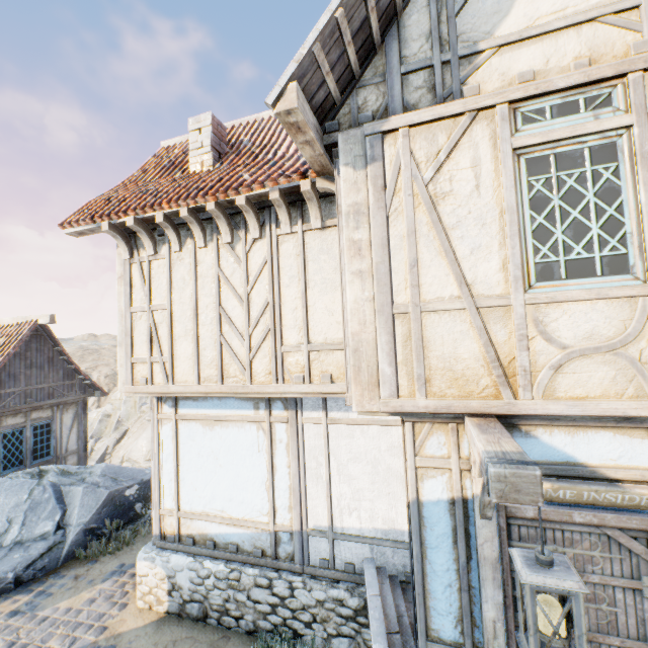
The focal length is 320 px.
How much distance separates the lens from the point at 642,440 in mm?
2805

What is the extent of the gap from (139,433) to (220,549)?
111 ft

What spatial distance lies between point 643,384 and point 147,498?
11.3 m

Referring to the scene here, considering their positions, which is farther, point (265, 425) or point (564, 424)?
point (265, 425)

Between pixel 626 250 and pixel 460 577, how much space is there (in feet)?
11.0

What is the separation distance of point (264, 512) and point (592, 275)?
5.66 metres

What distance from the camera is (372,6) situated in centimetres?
317

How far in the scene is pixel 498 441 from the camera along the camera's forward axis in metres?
2.29

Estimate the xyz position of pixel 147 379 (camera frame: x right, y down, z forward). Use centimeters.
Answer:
(-308, 96, 566)

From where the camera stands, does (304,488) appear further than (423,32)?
Yes

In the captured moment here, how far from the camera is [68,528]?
306 inches

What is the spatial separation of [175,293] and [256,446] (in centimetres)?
300

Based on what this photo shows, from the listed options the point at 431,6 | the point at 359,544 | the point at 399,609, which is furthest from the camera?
the point at 359,544

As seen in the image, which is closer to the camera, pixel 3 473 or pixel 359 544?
pixel 359 544

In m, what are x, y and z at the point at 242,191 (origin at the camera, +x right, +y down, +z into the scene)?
(-1.17, -1.89, 4.64)

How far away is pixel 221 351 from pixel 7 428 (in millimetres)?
10097

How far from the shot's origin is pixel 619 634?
2.76 metres

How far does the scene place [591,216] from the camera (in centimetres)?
281

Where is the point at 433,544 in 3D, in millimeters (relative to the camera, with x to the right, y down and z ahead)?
(1113, 2230, 3281)

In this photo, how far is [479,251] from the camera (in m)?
3.07

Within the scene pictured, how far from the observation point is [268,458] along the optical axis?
5527 mm

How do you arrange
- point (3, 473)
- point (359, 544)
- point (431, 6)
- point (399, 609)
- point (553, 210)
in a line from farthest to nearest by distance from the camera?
point (3, 473) → point (359, 544) → point (399, 609) → point (431, 6) → point (553, 210)

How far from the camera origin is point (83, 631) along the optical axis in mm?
5551
